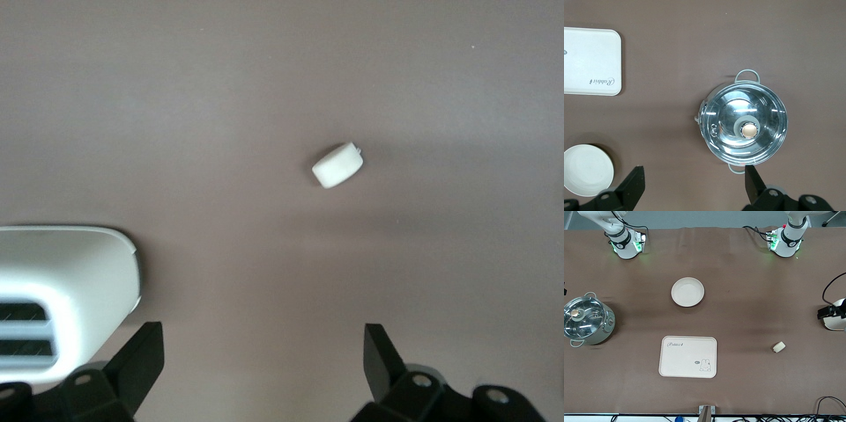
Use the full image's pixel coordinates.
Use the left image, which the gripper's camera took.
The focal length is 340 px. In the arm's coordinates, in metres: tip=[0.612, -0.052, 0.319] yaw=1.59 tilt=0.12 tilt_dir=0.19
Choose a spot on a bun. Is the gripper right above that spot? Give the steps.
Bun: pixel (338, 166)
Going straight down, the gripper lands at: (272, 213)
Error right in the image ≈ 0.084 m
Error up in the image ≈ 0.066 m
Image right, in the arm's axes = (cos(yaw), sin(yaw)) = (cos(1.59), sin(1.59)) = (-0.019, 1.000)
Image up, in the arm's axes = (-sin(yaw), cos(yaw)) = (-1.000, -0.019)
Move = error right × image right + error up × image up = 0.084 × (-0.019, 1.000) + 0.066 × (-1.000, -0.019) = (-0.068, 0.083) m
New position = tip + move = (0.612, -0.052) + (-0.068, 0.083) = (0.544, 0.031) m
Length of the move = √((-0.068)² + 0.083²) = 0.107 m
Lined up (within 0.02 m)? 0.107 ≥ 0.02, so no
